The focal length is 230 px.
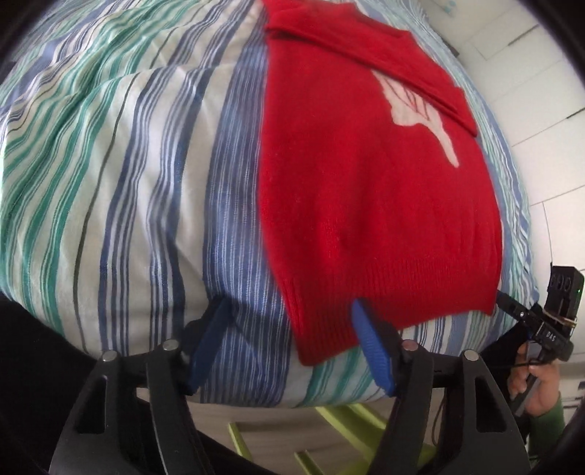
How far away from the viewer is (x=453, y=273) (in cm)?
16.7

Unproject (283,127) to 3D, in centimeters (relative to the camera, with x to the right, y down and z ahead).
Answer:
(-0.3, -7.6, 13.6)

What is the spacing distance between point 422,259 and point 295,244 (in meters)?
0.106

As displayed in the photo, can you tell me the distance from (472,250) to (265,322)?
22.6cm

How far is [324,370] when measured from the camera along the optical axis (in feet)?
0.404

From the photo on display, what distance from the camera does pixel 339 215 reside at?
133mm

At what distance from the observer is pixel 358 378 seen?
0.432 feet

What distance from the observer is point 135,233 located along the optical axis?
95mm

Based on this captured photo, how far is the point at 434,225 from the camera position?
16.6 centimetres

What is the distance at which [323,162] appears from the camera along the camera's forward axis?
0.139 m

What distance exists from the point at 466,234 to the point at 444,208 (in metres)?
0.049

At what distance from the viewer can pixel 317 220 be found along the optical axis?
128 millimetres

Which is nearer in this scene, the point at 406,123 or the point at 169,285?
the point at 169,285

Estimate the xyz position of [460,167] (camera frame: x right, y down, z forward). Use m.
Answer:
(0.211, -0.093, 0.209)

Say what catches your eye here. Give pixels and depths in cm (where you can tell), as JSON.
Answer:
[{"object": "striped bedding", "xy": [128, 183], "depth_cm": 10.0}, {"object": "red knit sweater", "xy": [366, 183], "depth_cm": 14.6}, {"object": "green sleeve", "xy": [545, 417]}]

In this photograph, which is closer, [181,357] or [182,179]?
[181,357]

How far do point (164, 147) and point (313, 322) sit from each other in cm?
13.1

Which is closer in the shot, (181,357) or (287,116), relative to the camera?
(181,357)
